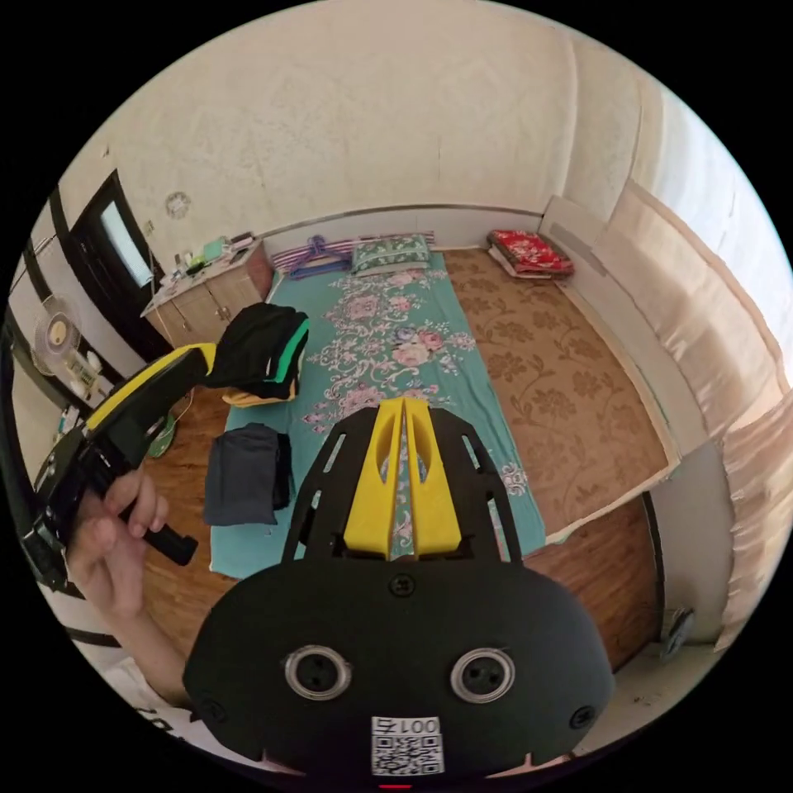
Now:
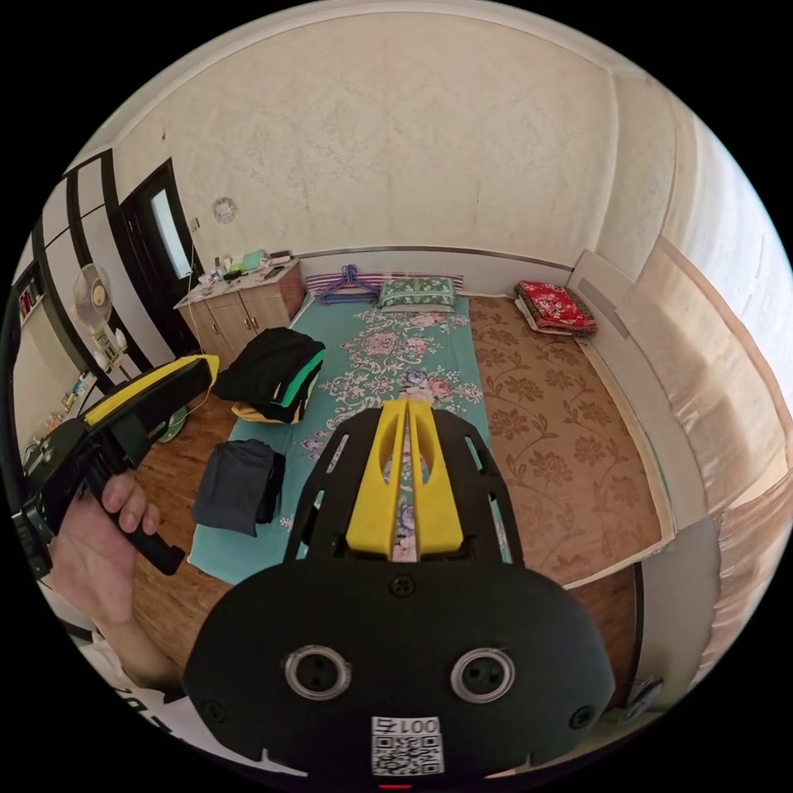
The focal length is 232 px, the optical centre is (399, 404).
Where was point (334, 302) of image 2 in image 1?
[305, 276]
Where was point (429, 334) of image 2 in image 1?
[410, 291]
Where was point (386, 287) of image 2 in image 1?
[357, 252]
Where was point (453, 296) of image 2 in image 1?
[428, 252]
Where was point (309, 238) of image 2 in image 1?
[268, 215]
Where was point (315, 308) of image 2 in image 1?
[287, 284]
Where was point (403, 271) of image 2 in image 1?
[372, 233]
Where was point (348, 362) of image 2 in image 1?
[333, 330]
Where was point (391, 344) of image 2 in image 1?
[373, 306]
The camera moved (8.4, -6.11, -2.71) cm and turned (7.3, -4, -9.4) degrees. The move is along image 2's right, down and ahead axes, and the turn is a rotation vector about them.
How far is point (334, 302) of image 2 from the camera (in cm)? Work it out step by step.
Match in image 1: (305, 276)
Lens distortion: too large to triangulate
Estimated depth ≈ 207.2 cm
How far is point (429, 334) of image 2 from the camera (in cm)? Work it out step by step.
Match in image 1: (410, 291)
Lens distortion: small
Without the rotation = (410, 291) rotated by (-7.3, 4, 9.4) degrees = (441, 329)
Disparity in x = 441 − 429 = 12 px
Pixels from centre = 441 − 399 = 42 px
Depth = (focal length × move right − pixels from centre × move ahead) / disparity = (232 × 8.4 − 42 × (-2.71)) / 12 = (1948.8 − (-113.82)) / 12 = 2062.62 / 12 = 171.9 cm
